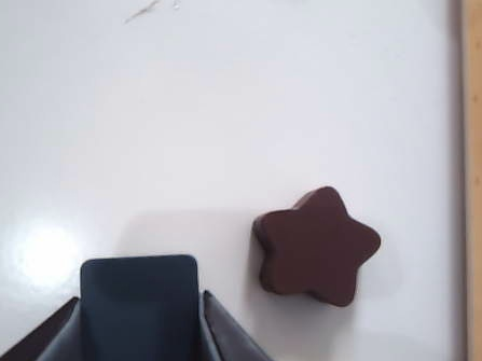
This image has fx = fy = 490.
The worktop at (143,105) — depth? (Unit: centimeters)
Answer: About 14.6 centimeters.
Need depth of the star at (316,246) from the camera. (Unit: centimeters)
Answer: Approximately 13.4 centimeters.
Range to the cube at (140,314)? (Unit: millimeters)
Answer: The cube at (140,314) sits about 128 millimeters away.
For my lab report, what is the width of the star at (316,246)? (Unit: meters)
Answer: The star at (316,246): about 0.032 meters.
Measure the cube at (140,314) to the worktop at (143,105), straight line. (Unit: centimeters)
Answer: Just about 6.2 centimeters.
